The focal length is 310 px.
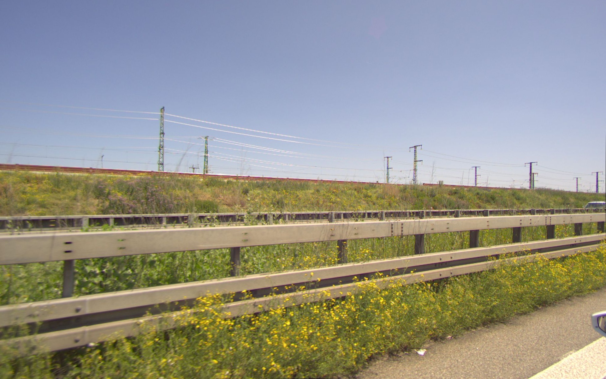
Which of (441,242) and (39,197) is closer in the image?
(441,242)

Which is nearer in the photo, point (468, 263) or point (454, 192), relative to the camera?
point (468, 263)

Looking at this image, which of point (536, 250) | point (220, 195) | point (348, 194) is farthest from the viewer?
point (348, 194)

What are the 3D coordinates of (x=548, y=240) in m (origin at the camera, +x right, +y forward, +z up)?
(4.32, 5.53, -0.84)

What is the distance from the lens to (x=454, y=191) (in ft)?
149

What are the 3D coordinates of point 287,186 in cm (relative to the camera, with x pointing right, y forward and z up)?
(-183, 3212, 55)

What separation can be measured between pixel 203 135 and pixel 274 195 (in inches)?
1796

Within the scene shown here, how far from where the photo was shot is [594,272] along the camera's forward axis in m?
5.20

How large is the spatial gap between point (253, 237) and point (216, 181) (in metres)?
29.4

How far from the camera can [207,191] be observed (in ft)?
89.5

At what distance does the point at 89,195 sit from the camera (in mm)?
22153

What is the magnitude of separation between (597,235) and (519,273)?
13.5 feet

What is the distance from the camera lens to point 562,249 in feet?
19.0

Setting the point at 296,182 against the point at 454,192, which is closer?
the point at 296,182

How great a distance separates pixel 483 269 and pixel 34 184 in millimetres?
29502

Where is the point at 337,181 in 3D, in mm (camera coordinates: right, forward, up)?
(4128, 39622, 1273)

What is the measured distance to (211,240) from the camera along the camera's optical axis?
108 inches

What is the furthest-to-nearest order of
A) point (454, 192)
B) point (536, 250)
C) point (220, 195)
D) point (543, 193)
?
point (543, 193)
point (454, 192)
point (220, 195)
point (536, 250)

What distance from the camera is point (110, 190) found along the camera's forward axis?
23066 millimetres

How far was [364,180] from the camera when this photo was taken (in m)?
42.0

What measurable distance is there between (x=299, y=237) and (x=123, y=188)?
25042 millimetres

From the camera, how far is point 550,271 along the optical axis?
437 cm

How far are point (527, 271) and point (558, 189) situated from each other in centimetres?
7986
